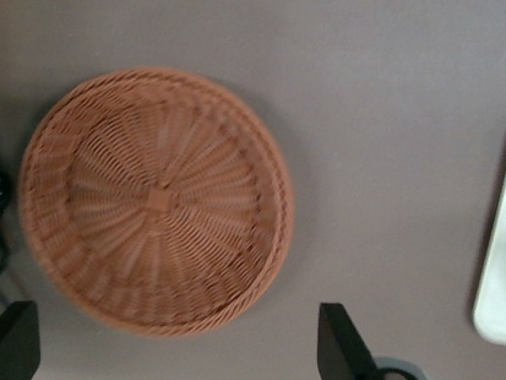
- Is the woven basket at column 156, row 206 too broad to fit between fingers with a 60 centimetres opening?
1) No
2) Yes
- 1
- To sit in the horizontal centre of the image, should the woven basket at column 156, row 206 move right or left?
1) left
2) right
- 2
